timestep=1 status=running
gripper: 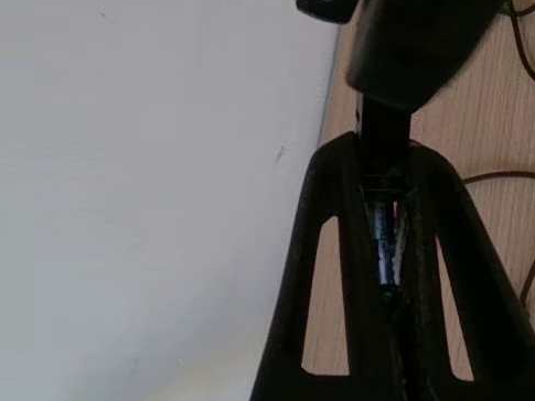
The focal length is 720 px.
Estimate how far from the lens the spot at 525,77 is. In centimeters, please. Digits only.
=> 44.2
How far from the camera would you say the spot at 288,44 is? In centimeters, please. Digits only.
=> 53.4
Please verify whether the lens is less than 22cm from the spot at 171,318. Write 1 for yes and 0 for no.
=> 0
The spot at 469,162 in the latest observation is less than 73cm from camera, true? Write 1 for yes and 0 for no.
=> 1
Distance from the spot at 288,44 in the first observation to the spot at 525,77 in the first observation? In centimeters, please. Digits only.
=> 17.8
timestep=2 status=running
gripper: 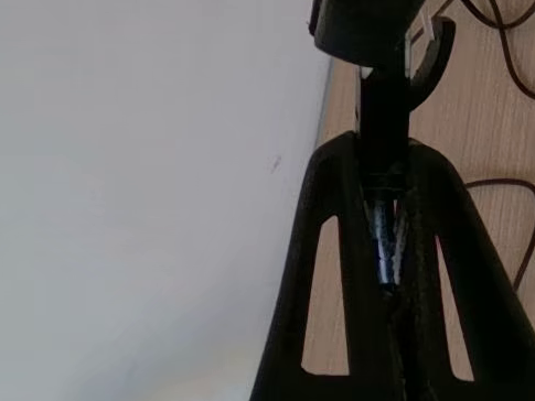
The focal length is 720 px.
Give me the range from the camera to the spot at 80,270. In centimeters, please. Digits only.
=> 45.3
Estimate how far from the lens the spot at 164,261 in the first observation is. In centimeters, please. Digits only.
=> 47.6
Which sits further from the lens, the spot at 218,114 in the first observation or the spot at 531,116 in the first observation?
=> spot at 218,114 in the first observation
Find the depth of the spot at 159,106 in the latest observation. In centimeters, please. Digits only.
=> 48.4
